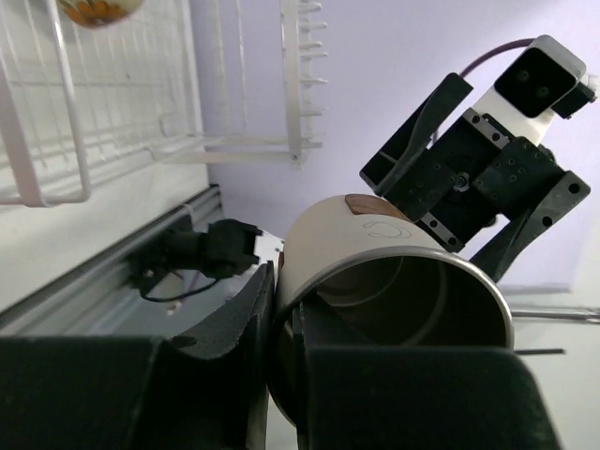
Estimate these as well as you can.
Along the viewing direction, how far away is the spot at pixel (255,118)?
Around 80.3 cm
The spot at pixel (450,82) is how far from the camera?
Around 26.1 cm
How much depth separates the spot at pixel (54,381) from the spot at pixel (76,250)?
Around 37.4 cm
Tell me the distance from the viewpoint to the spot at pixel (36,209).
Around 35.0 cm
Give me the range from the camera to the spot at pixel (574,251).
Around 85.6 cm
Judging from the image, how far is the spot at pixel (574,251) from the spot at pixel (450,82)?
Around 82.1 cm
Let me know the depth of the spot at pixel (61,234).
Around 38.3 cm
